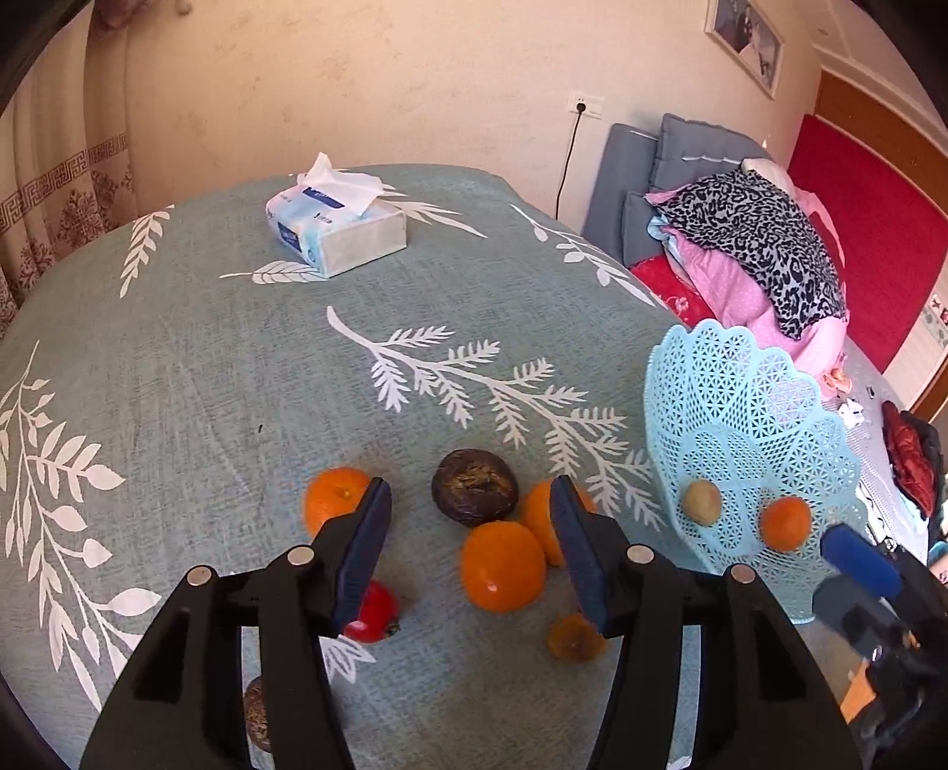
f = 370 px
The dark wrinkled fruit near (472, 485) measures 4.1 cm across.
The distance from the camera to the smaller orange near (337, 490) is 14.3 cm.
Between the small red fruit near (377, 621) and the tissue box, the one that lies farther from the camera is the tissue box.
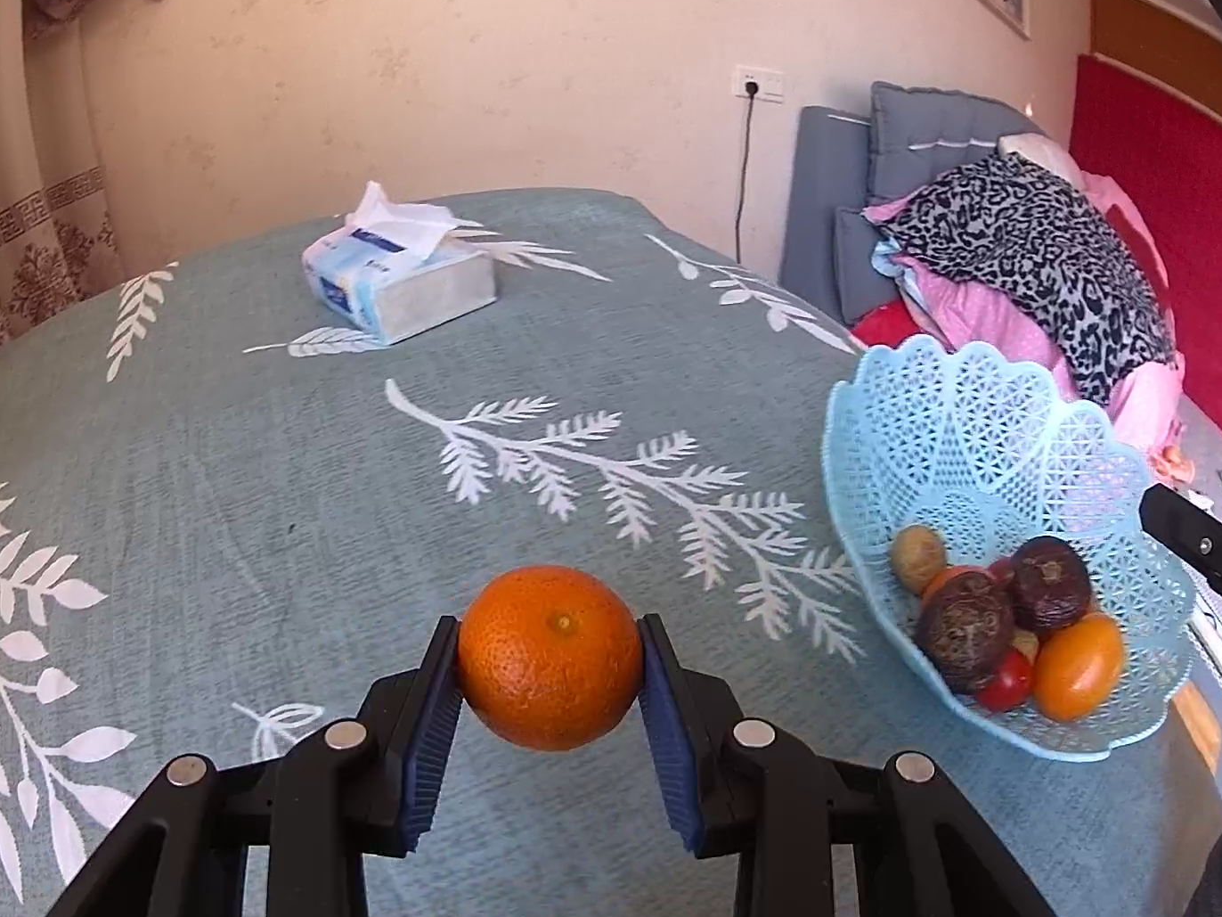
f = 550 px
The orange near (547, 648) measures 3.7 cm across.
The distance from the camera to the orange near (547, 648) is 10.0 cm.
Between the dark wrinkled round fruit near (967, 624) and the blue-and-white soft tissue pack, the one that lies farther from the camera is the blue-and-white soft tissue pack.
